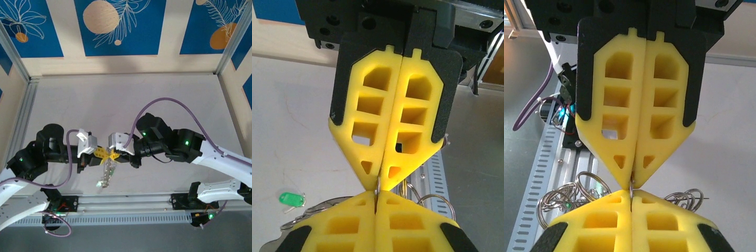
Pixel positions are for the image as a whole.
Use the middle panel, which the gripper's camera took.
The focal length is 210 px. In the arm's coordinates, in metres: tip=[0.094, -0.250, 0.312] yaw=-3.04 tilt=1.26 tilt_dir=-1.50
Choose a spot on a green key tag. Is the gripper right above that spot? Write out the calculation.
Green key tag: pixel (292, 198)
Where the gripper would land: (375, 202)
Offset right in the picture ≈ -0.131 m
Offset up in the picture ≈ 0.144 m
Picture right, in the arm's axes = (cos(yaw), sin(yaw)) = (cos(-3.04), sin(-3.04)) = (-0.995, -0.101)
Picture up, in the arm's axes = (-sin(yaw), cos(yaw)) = (0.101, -0.995)
Move = offset right × picture right + offset up × picture up = -0.131 × (-0.995, -0.101) + 0.144 × (0.101, -0.995) = (0.145, -0.130) m
Target = tip + move = (0.094, -0.250) + (0.145, -0.130) = (0.239, -0.380) m
Distance to move = √(0.145² + (-0.130)²) = 0.195 m
Lined up (within 0.02 m)? 0.195 ≥ 0.02, so no
